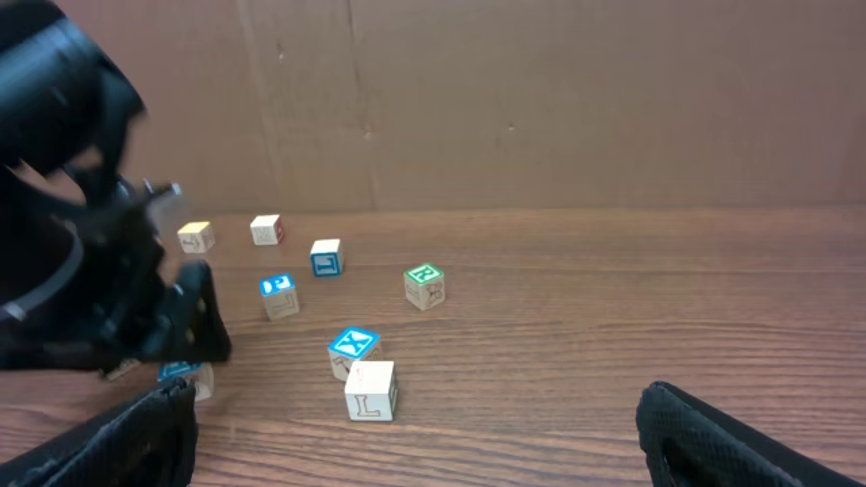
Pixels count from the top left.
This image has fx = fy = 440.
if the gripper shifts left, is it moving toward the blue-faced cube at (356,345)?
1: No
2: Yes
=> 2
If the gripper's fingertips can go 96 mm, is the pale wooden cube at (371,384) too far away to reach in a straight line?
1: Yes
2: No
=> 1
